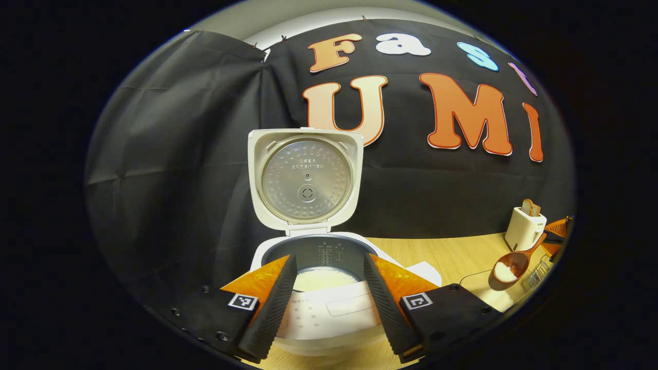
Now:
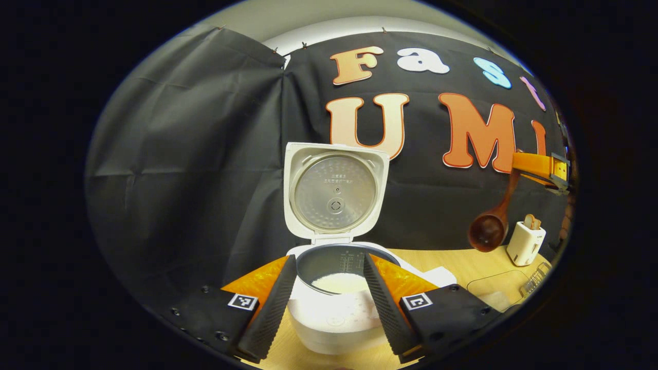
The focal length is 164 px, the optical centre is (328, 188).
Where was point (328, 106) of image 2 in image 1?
[305, 93]
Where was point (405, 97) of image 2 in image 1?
[383, 79]
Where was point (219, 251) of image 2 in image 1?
[205, 248]
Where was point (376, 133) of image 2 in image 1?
[354, 116]
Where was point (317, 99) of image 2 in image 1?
[295, 88]
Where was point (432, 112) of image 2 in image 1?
[413, 92]
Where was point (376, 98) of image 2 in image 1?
[353, 82]
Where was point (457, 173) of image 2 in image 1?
[444, 155]
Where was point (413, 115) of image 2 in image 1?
[394, 97]
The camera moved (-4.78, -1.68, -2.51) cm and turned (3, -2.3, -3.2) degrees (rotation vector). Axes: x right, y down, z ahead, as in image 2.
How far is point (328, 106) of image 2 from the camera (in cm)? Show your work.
In image 1: (305, 93)
Lens distortion: too large to triangulate
Depth ≈ 61.8 cm
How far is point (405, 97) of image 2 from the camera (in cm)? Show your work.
In image 1: (383, 79)
Lens distortion: too large to triangulate
Depth ≈ 44.6 cm
